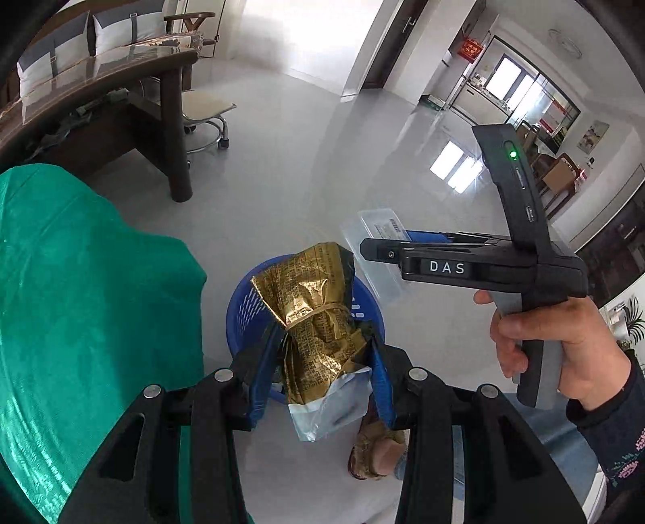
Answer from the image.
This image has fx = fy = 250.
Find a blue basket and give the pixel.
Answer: (242, 310)
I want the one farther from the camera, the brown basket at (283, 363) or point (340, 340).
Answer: no brown basket in view
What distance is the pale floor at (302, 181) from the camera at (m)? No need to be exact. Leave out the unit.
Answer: 0.93
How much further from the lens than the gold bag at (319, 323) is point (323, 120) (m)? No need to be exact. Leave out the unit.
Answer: 1.21
